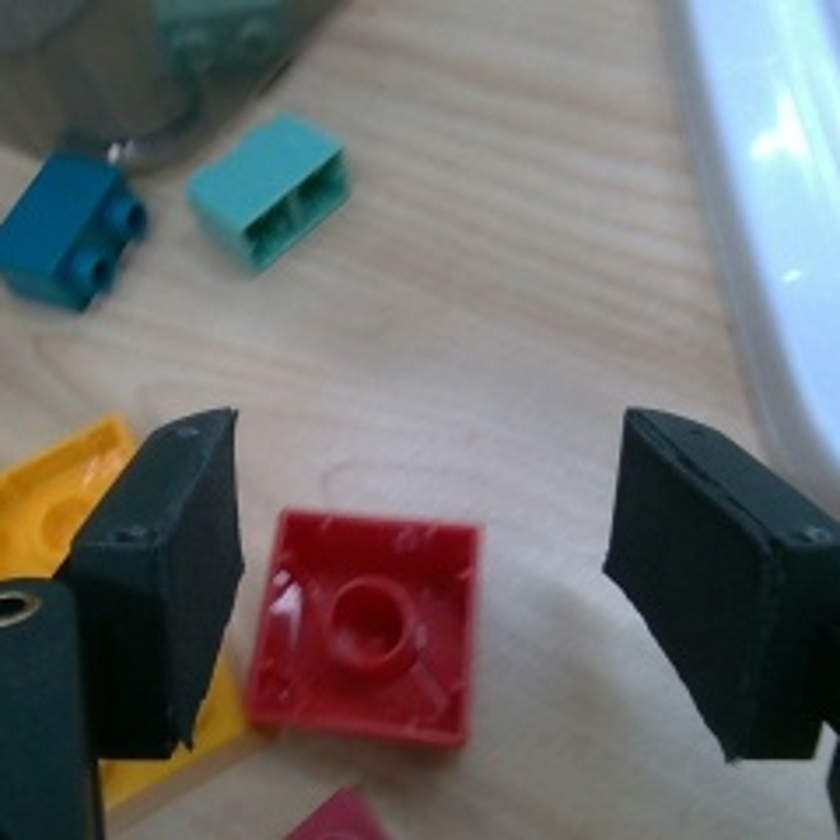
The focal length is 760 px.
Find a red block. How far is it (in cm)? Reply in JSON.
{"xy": [365, 638], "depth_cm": 12.4}
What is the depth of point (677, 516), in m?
0.084
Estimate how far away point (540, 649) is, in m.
0.127
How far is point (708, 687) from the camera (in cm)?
7.9
